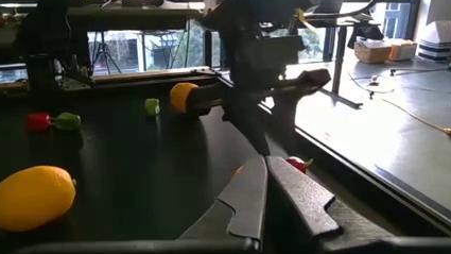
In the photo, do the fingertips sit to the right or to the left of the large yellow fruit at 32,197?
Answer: Right
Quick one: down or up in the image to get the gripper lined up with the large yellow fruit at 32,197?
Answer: Down
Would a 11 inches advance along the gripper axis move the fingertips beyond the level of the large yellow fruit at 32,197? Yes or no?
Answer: Yes
